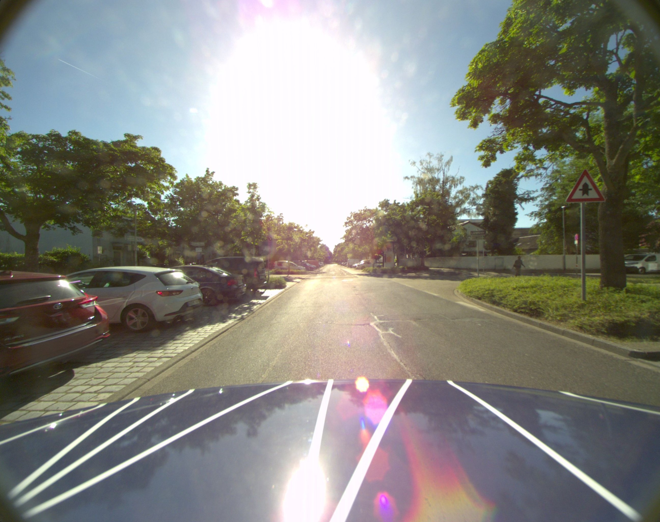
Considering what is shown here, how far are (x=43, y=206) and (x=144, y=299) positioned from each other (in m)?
10.6

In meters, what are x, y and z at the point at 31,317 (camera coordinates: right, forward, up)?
(-3.68, 2.85, -0.66)

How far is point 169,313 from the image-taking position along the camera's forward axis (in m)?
5.26

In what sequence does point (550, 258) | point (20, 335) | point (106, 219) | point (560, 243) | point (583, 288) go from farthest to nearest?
point (560, 243) → point (550, 258) → point (106, 219) → point (583, 288) → point (20, 335)

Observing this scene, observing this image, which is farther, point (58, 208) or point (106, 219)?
point (106, 219)

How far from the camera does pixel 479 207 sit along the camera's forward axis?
3353 cm

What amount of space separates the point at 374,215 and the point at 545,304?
1008 inches

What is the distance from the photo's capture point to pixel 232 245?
31.8 m

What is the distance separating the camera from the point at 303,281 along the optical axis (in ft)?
65.2

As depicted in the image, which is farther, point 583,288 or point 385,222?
point 385,222

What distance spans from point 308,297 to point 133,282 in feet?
21.6

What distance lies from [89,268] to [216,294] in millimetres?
13044

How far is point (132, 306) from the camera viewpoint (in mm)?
5028

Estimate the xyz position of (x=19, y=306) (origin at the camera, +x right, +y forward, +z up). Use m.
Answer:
(-3.89, 2.89, -0.54)

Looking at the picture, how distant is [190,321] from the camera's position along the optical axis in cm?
664

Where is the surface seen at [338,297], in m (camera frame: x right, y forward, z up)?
(0.33, 10.62, -1.53)

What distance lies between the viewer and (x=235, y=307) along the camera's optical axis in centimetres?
884

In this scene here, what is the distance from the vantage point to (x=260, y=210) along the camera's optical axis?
1337 centimetres

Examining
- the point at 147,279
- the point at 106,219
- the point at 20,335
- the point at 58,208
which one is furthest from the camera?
the point at 106,219

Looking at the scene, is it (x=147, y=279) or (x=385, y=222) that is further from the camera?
(x=385, y=222)

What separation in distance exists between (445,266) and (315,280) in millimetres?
21134

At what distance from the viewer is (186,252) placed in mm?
36660

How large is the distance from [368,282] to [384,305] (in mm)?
8413
